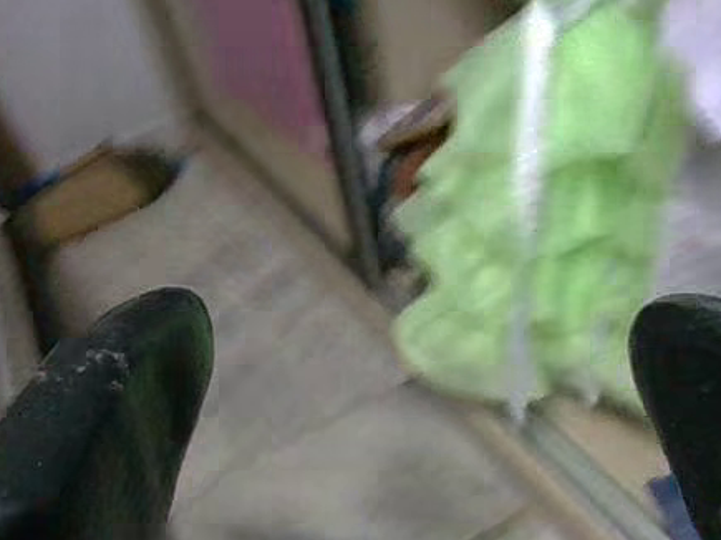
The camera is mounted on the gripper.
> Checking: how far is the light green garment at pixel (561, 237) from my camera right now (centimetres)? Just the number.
67.7
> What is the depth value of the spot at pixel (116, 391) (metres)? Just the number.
0.066
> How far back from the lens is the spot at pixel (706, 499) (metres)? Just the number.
0.081
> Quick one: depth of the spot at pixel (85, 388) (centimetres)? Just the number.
6.6
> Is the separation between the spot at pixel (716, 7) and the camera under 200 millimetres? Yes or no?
No.
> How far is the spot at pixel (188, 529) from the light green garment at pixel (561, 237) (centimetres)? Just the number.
62.8
